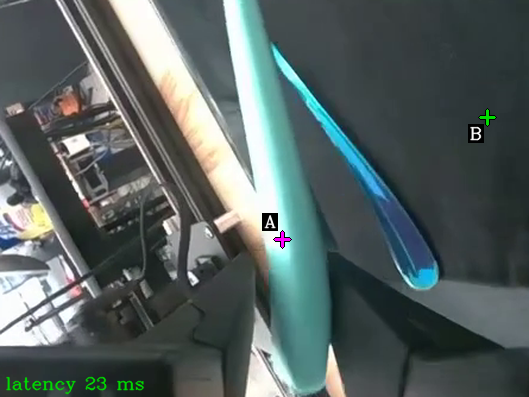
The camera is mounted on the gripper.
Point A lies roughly 2.0 centimetres from the fingertips.
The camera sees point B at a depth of 9.1 centimetres.
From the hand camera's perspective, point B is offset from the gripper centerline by 4.2 centimetres up.
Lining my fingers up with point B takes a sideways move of 4.5 centimetres right.
